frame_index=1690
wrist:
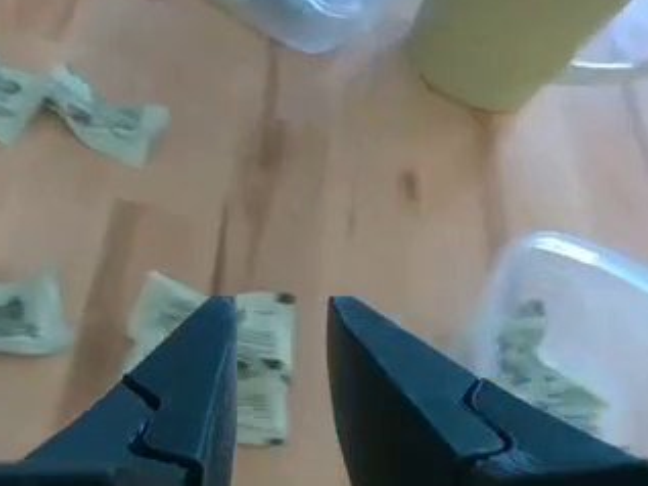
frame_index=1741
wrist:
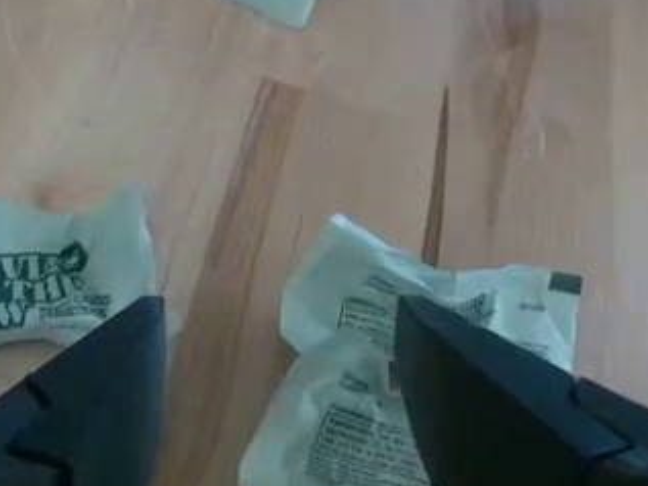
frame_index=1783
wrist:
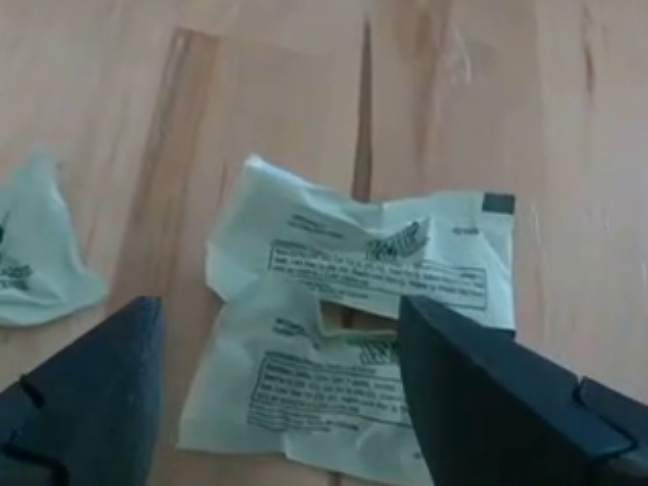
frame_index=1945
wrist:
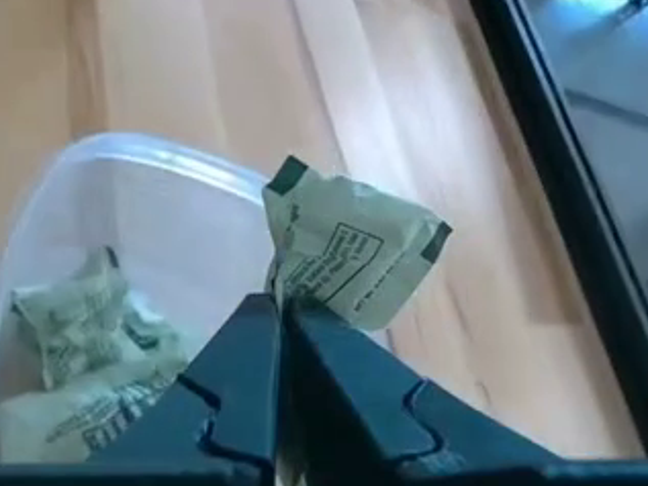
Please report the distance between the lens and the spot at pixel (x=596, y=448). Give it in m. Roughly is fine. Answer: 0.28 m or so.
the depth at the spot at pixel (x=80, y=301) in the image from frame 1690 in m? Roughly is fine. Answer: Its depth is about 0.23 m.
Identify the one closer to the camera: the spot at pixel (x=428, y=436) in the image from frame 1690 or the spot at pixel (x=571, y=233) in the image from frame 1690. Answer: That's the spot at pixel (x=428, y=436) in the image from frame 1690.
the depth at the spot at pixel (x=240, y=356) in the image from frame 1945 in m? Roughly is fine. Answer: I'd say 0.08 m.
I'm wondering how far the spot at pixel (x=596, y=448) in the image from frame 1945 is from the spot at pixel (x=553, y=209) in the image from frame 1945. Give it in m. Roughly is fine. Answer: Estimated: 0.11 m.
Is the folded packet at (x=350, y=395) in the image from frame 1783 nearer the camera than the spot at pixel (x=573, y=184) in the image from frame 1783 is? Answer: Yes.
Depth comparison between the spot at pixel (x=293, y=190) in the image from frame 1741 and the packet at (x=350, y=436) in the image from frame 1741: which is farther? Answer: Looks like the spot at pixel (x=293, y=190) in the image from frame 1741.
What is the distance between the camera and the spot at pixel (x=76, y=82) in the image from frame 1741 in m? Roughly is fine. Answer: It's roughly 0.14 m from the lens.
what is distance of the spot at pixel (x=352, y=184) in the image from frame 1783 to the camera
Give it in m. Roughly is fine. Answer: The camera is 0.14 m from the spot at pixel (x=352, y=184) in the image from frame 1783.
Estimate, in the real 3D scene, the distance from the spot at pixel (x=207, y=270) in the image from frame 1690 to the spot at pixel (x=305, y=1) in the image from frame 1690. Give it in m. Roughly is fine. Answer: Around 0.15 m, point to point.
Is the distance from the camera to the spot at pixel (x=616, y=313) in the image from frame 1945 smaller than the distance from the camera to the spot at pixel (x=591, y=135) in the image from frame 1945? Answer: Yes.
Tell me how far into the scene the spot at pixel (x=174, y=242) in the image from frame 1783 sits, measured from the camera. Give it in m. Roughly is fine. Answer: That's 0.12 m.
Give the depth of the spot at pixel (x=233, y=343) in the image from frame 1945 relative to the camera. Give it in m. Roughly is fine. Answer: 0.09 m from the camera.
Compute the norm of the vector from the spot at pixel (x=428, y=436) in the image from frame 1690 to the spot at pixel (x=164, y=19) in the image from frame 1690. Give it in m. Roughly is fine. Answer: ~0.30 m
